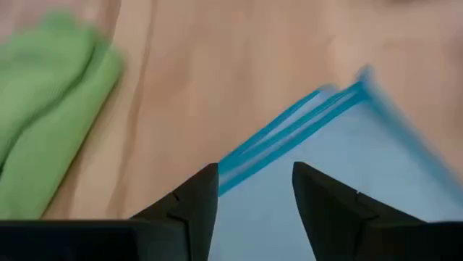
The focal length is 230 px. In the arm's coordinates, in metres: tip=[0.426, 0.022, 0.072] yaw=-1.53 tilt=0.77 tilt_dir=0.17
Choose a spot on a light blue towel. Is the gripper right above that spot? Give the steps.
Light blue towel: pixel (354, 141)
Going straight down, the gripper lands at: (259, 196)
Gap right in the image ~ 0.082 m
Gap up in the image ~ 0.044 m
Image right, in the arm's axes = (cos(yaw), sin(yaw)) = (cos(-1.53), sin(-1.53)) = (0.041, -0.999)
Image up, in the arm's axes = (-sin(yaw), cos(yaw)) = (0.999, 0.041)
Move = gap right * image right + gap up * image up = 0.082 * (0.041, -0.999) + 0.044 * (0.999, 0.041) = (0.047, -0.080) m
Target = tip + move = (0.426, 0.022) + (0.047, -0.080) = (0.473, -0.058) m
Distance to move = sqrt(0.047**2 + (-0.080)**2) = 0.093 m
Lined up (within 0.02 m)? 0.093 >= 0.02, so no
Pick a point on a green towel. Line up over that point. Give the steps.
Green towel: pixel (60, 62)
Going straight down, the gripper lands at: (259, 196)
Gap right in the image ~ -0.193 m
Gap up in the image ~ 0.130 m
Image right, in the arm's axes = (cos(yaw), sin(yaw)) = (cos(-1.53), sin(-1.53)) = (0.041, -0.999)
Image up, in the arm's axes = (-sin(yaw), cos(yaw)) = (0.999, 0.041)
Move = gap right * image right + gap up * image up = -0.193 * (0.041, -0.999) + 0.130 * (0.999, 0.041) = (0.122, 0.198) m
Target = tip + move = (0.426, 0.022) + (0.122, 0.198) = (0.548, 0.220) m
Distance to move = sqrt(0.122**2 + 0.198**2) = 0.233 m
Lined up already (within 0.02 m)? 0.233 >= 0.02, so no
